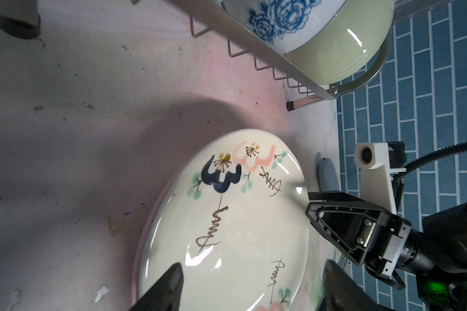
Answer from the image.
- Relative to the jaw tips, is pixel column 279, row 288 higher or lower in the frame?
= lower
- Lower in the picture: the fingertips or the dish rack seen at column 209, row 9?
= the fingertips
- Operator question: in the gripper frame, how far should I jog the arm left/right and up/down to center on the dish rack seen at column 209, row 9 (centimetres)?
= left by 1.8, up by 11.0
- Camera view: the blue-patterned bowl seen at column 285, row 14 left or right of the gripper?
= right
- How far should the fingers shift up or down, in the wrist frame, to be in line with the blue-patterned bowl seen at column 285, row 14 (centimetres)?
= up by 11.3
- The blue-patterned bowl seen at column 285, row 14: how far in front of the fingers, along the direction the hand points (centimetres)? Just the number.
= 7.1
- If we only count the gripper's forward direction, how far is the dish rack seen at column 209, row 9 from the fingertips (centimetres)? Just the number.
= 4.4
